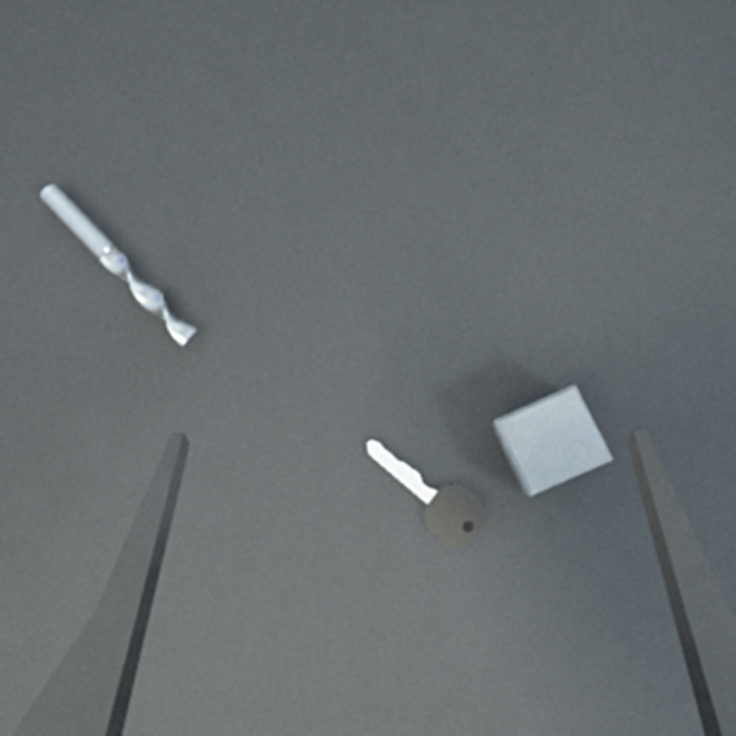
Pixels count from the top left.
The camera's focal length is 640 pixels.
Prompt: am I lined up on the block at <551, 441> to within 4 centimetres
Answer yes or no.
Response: no

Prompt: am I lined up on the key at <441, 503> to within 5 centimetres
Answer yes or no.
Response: no

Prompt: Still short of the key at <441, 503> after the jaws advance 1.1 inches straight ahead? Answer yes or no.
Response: yes

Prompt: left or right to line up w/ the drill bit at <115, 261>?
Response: left

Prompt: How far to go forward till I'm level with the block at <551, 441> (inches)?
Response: 1.9 inches

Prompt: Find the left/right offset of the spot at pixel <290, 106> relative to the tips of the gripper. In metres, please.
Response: left by 0.047 metres

